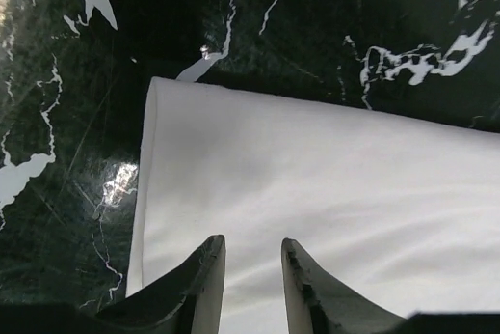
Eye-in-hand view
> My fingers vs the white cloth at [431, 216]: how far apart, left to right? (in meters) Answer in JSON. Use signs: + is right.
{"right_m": 0.103}
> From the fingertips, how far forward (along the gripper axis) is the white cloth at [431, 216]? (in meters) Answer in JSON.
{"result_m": 0.052}
